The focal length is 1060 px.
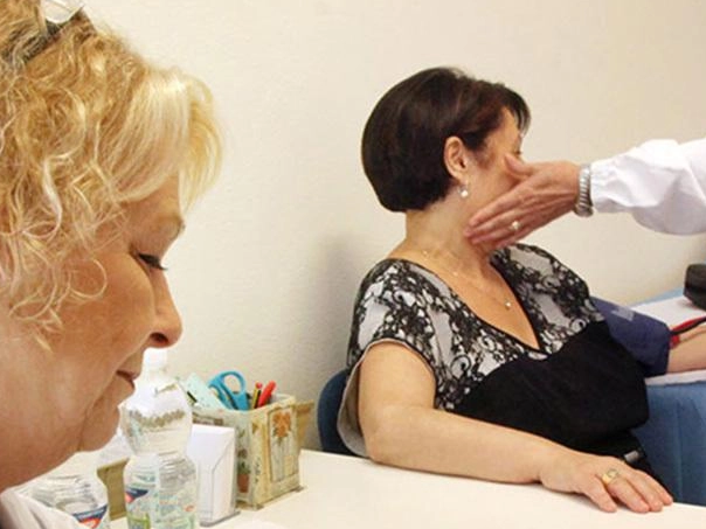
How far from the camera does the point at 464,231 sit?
6.03 feet

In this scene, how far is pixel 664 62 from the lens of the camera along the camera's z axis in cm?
301

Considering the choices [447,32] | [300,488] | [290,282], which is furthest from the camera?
[447,32]

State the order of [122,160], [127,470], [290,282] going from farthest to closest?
[290,282] → [127,470] → [122,160]

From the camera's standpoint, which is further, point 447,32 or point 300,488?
point 447,32

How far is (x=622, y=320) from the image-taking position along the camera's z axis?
6.65ft

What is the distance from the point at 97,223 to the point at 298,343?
112cm

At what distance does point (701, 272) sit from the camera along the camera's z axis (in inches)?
102

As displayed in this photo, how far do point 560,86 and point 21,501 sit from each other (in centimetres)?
190

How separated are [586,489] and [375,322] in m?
0.43

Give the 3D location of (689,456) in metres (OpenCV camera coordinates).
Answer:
(0.62, 0.36, 1.93)

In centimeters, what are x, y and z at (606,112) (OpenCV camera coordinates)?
(66, -40, 272)

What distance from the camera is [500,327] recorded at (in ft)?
5.88

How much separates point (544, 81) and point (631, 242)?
0.64 meters

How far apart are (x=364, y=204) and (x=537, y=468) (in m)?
0.70

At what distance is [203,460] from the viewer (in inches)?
54.5

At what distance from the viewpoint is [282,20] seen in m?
1.73

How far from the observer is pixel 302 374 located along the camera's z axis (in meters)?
1.83

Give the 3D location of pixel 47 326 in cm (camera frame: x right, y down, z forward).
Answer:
(-20, 4, 72)

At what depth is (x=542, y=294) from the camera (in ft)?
6.53

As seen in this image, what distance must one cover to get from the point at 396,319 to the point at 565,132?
1.09m

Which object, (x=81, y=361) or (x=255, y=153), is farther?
(x=255, y=153)

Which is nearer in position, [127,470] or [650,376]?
[127,470]
